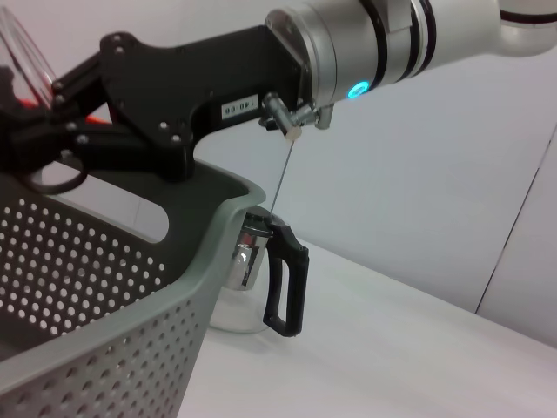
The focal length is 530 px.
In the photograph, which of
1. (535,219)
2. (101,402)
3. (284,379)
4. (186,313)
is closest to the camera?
(101,402)

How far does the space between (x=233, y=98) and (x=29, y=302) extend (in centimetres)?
22.8

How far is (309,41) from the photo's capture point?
0.29 meters

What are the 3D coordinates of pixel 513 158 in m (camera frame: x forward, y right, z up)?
(0.828, 0.373, 0.085)

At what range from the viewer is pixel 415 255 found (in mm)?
908

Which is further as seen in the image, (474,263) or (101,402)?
(474,263)

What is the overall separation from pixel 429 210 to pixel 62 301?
655 mm

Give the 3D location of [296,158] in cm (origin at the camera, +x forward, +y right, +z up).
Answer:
(95.8, 4.2, 9.9)

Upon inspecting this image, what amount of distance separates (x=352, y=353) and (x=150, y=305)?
0.42 m

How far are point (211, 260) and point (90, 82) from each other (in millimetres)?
115

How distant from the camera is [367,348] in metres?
0.61

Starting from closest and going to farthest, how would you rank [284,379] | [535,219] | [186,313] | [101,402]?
[101,402]
[186,313]
[284,379]
[535,219]

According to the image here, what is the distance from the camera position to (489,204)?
851 millimetres

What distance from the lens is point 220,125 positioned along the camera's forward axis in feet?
0.96

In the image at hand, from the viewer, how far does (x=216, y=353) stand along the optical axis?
0.50 m

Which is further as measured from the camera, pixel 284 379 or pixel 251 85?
pixel 284 379

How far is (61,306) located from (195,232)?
0.13 meters

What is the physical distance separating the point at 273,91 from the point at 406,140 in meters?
0.63

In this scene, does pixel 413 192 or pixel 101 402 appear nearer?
pixel 101 402

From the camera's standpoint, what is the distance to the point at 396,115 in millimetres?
881

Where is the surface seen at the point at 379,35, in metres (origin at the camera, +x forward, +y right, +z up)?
(0.301, 0.060, 0.100)

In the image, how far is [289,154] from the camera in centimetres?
96.3

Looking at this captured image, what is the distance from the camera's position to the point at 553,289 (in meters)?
0.84
